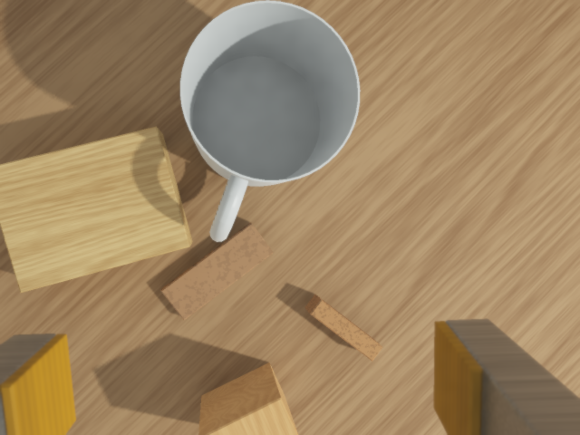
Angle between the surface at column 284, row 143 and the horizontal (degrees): 0
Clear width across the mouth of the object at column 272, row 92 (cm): 9
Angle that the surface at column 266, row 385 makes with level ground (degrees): 90
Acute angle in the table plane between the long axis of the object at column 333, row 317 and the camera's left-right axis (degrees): 38
